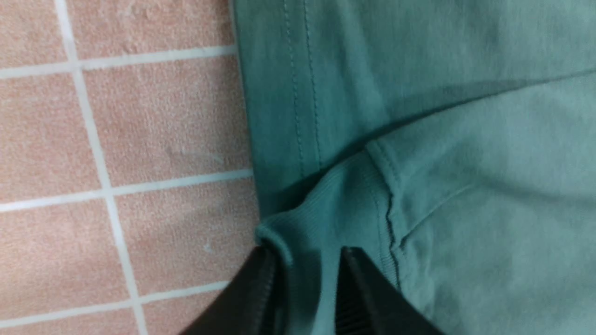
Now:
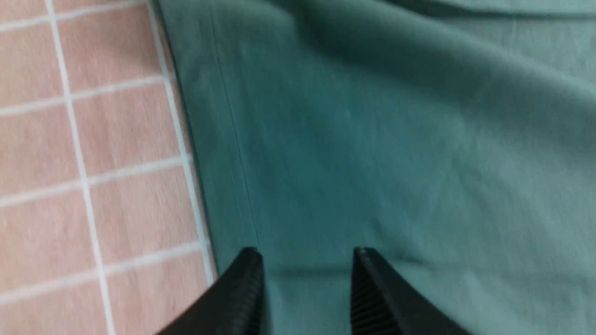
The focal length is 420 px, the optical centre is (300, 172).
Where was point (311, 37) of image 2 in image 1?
out of view
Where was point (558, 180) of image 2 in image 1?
out of view
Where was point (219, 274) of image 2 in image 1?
on the gripper
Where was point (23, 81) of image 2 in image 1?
out of view
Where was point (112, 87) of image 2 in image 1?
out of view
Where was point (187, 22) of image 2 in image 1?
out of view
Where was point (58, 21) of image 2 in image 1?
out of view
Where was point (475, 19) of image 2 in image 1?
out of view
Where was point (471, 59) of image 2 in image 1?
out of view
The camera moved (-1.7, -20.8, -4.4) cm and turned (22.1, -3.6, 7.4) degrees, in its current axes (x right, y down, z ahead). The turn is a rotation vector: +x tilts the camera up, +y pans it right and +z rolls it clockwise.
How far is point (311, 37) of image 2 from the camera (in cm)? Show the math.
In image 1: out of view, so can't triangulate
Depth ≈ 21.8 cm
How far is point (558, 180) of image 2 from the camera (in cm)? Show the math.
In image 1: out of view, so can't triangulate
Depth ≈ 22.4 cm
